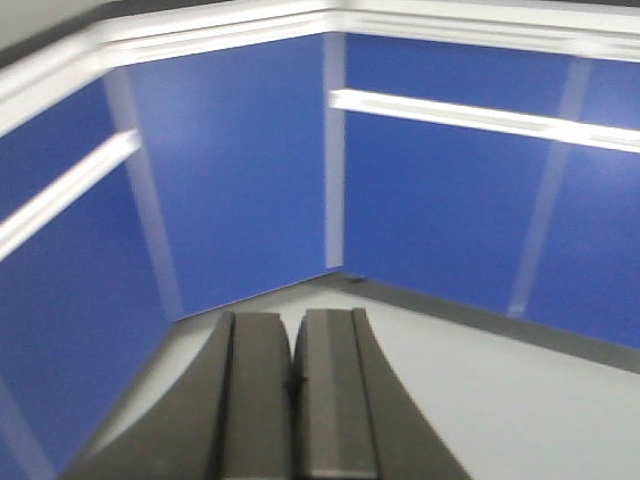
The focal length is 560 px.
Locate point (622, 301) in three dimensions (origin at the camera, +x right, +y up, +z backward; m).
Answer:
(0.571, -0.116, -1.105)

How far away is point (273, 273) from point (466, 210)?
1.360 ft

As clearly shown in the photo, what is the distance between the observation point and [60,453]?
88.7cm

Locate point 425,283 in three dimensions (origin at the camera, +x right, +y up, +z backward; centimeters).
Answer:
(22.6, -9.3, -122.1)

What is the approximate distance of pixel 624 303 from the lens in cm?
110.4

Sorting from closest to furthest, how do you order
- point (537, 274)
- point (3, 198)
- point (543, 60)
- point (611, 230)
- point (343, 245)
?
point (3, 198) → point (543, 60) → point (611, 230) → point (537, 274) → point (343, 245)

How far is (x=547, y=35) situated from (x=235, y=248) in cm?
65.3

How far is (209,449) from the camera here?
0.074 meters

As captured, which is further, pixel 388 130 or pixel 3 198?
pixel 388 130

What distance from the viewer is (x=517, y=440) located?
1165 millimetres

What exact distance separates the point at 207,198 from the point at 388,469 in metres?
0.963

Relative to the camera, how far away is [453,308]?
131.0 centimetres

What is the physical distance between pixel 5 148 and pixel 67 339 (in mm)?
328

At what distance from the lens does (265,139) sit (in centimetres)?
99.1

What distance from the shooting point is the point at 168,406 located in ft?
0.275

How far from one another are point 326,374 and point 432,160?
0.970 m

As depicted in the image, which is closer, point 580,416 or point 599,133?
point 599,133

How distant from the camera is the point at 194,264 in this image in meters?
1.086

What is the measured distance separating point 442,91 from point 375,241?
0.360 m

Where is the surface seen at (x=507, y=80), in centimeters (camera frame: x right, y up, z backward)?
(29.9, 25.5, -89.9)

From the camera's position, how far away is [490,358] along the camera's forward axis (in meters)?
1.284

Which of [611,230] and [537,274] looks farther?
[537,274]

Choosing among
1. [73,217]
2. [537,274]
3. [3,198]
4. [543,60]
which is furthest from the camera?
[537,274]
